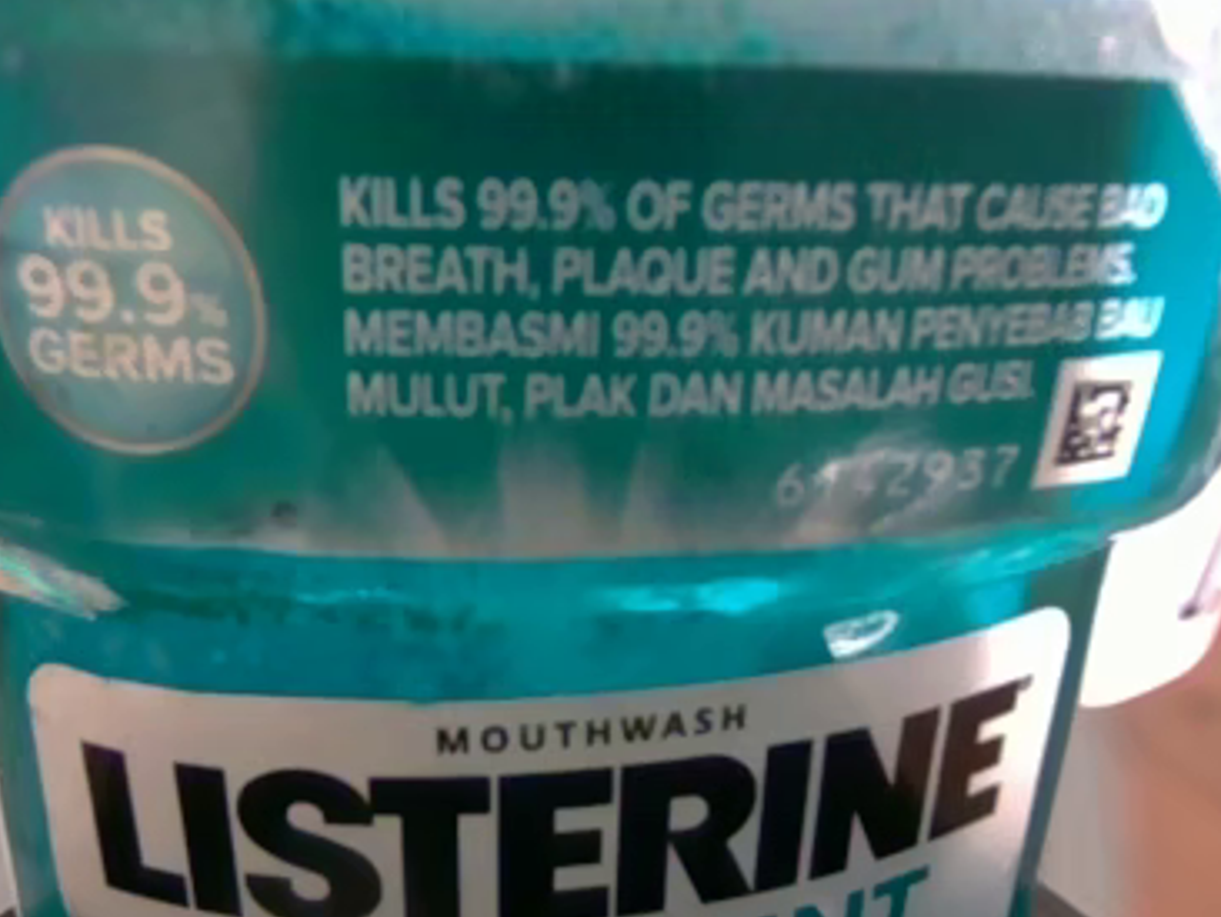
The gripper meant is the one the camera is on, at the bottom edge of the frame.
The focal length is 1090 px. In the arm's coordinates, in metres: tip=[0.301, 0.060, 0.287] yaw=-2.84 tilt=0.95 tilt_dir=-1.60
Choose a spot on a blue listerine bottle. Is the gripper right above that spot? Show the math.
Blue listerine bottle: at (485, 158)
Where the gripper would land: (505, 915)
Error right in the image ≈ -0.026 m
Error up in the image ≈ 0.027 m
Image right, in the arm's axes = (cos(yaw), sin(yaw)) = (cos(-2.84), sin(-2.84)) = (-0.955, -0.297)
Image up, in the arm's axes = (-sin(yaw), cos(yaw)) = (0.297, -0.955)
Move = error right × image right + error up × image up = -0.026 × (-0.955, -0.297) + 0.027 × (0.297, -0.955) = (0.033, -0.018) m
Goal = tip + move = (0.301, 0.060) + (0.033, -0.018) = (0.334, 0.042) m
Distance to move = √(0.033² + (-0.018)²) = 0.038 m
Lined up (within 0.02 m)? 0.038 ≥ 0.02, so no
